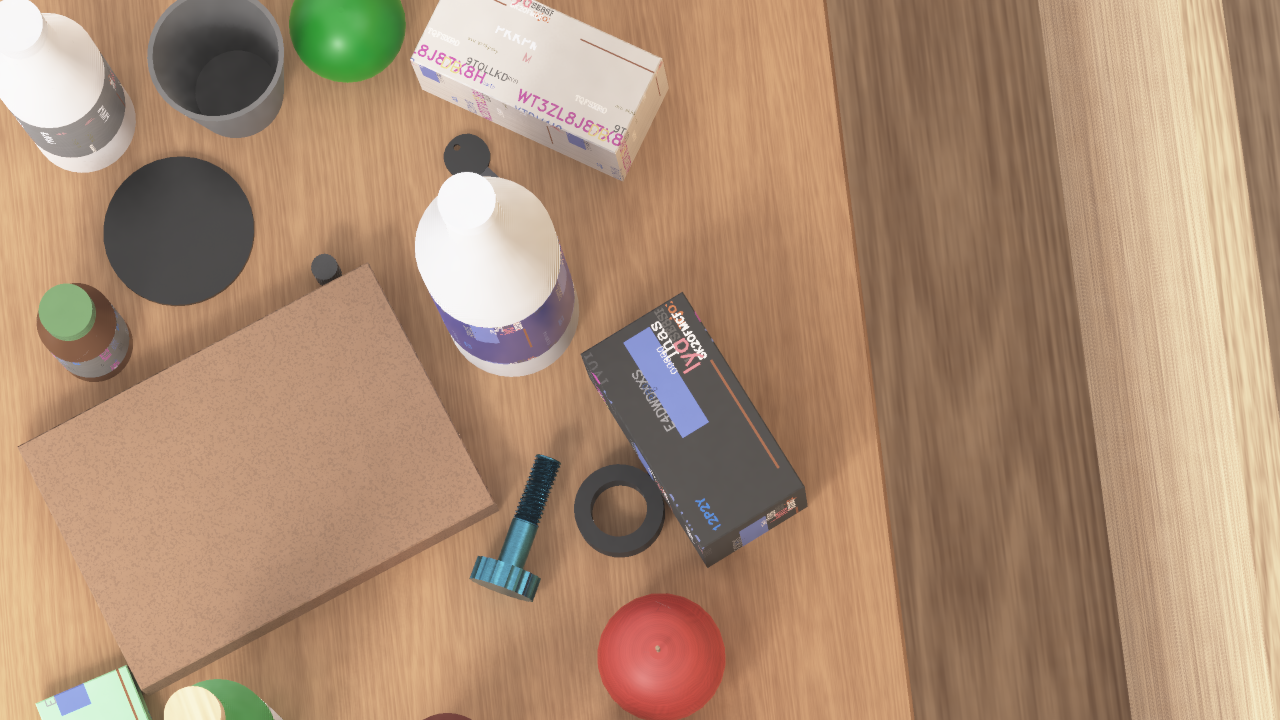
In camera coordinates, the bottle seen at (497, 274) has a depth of 2.75 metres.
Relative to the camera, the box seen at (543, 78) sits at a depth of 2.91 metres.
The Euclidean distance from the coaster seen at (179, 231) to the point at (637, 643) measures 0.37 metres.
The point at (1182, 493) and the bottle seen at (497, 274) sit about 0.38 metres from each other.
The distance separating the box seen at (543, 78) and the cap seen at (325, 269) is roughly 0.17 metres.
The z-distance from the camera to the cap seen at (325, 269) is 2.95 metres.
